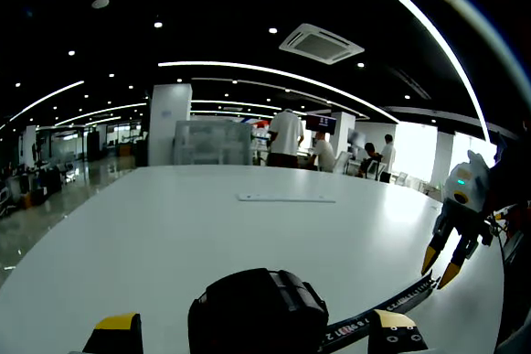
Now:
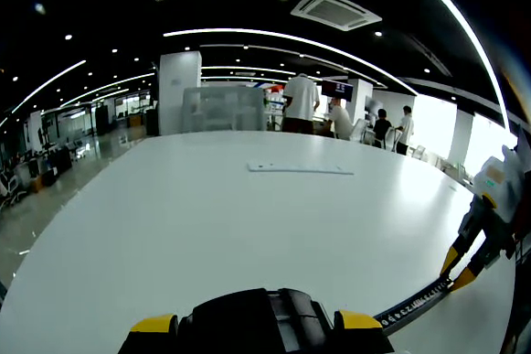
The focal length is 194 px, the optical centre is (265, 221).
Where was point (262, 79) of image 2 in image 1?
[249, 114]
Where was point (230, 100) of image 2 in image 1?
[218, 134]
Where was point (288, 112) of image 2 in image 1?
[273, 148]
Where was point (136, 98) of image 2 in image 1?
[127, 127]
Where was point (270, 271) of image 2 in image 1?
hidden
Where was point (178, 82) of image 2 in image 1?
[168, 115]
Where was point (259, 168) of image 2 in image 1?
[247, 198]
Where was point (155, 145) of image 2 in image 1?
[146, 174]
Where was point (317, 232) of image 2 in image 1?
[305, 251]
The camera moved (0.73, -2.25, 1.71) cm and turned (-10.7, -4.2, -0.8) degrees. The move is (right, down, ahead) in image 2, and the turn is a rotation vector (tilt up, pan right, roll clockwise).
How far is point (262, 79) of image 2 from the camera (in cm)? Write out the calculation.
In image 1: (249, 114)
Lens distortion: too large to triangulate
Depth by eye ≈ 530.1 cm
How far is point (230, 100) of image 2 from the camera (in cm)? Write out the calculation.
In image 1: (218, 134)
Lens distortion: too large to triangulate
Depth by eye ≈ 92.4 cm
